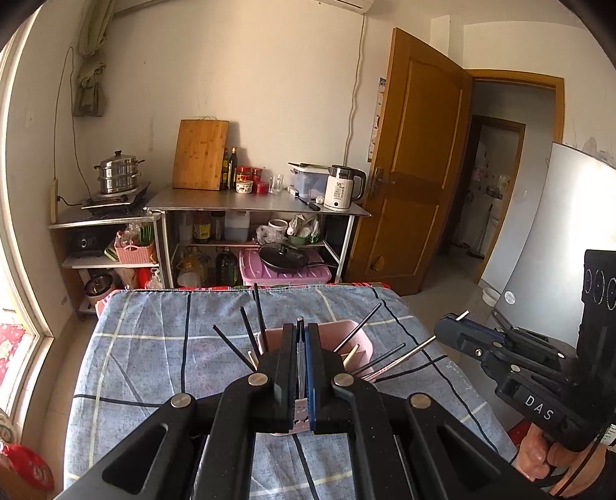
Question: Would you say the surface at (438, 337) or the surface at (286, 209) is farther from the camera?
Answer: the surface at (286, 209)

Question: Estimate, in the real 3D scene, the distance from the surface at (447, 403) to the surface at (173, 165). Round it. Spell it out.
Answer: six feet

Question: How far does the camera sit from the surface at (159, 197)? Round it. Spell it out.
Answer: four feet

